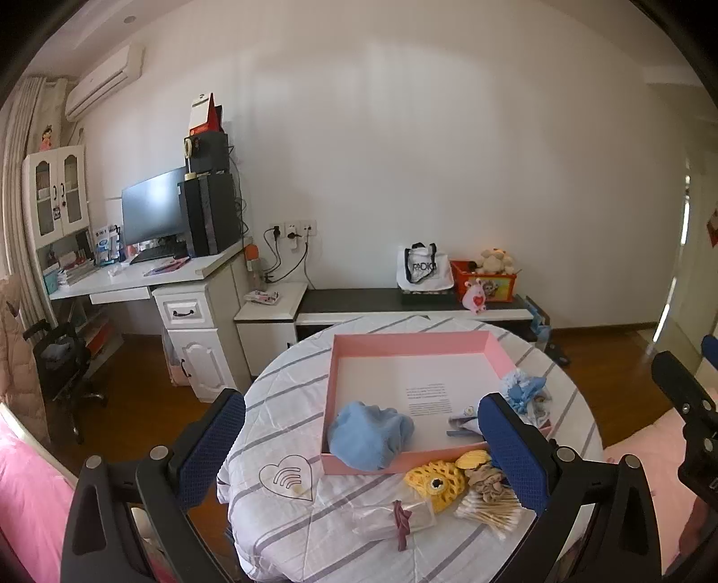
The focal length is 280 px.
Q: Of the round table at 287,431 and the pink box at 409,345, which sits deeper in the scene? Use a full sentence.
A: Of the round table at 287,431 and the pink box at 409,345, the camera is farther from the pink box.
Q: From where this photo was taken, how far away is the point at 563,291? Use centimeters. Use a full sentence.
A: The point at 563,291 is at a depth of 174.4 centimeters.
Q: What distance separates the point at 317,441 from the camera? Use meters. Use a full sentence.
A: The range from the camera to the point at 317,441 is 0.349 meters.
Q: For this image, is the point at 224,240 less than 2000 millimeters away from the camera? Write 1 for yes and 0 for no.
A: 1
